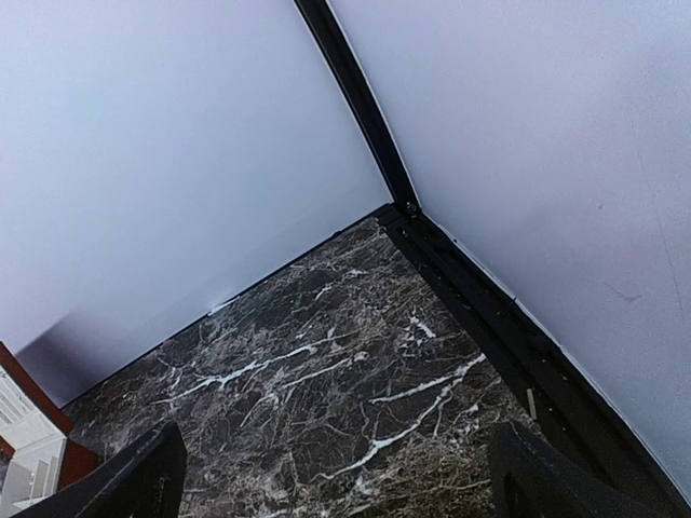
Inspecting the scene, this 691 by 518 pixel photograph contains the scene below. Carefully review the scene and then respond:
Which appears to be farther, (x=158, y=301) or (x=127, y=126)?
(x=158, y=301)

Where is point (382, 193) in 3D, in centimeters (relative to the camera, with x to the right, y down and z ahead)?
(7.5, -10.5, 57.9)

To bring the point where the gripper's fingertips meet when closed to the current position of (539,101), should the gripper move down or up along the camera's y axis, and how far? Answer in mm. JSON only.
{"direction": "up", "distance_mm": 143}

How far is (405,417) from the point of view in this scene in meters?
0.310

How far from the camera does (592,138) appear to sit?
154mm

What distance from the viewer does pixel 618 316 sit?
0.668 feet

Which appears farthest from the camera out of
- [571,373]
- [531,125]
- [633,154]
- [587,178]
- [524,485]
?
[571,373]

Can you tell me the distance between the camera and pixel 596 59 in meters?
0.120

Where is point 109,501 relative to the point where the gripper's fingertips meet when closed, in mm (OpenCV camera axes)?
(-48, -1, -37)

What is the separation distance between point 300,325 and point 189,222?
223mm

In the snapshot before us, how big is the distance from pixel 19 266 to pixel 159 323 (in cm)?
26.5

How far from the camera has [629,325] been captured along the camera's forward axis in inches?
7.56

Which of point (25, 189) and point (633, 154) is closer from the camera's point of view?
point (633, 154)

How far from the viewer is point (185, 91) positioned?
0.416 m

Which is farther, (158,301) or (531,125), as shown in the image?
(158,301)

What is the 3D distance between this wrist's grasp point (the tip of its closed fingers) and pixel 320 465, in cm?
25.8

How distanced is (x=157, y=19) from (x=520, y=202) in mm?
455

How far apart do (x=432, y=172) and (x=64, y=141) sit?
1.608ft

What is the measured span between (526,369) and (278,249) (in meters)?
0.402

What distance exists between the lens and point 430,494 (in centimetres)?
24.9

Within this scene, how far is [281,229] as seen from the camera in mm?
560

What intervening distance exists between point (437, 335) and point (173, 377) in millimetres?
382

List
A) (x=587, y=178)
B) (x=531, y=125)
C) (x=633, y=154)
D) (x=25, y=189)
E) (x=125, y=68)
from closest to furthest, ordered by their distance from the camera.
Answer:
(x=633, y=154), (x=587, y=178), (x=531, y=125), (x=125, y=68), (x=25, y=189)

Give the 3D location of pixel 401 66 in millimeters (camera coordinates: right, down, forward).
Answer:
(66, -193, 332)

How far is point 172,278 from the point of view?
54.6cm

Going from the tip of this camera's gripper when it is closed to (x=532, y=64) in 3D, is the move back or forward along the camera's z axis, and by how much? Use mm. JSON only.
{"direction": "forward", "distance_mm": 70}

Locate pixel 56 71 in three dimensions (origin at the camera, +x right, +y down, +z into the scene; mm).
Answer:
(-360, -243, 341)
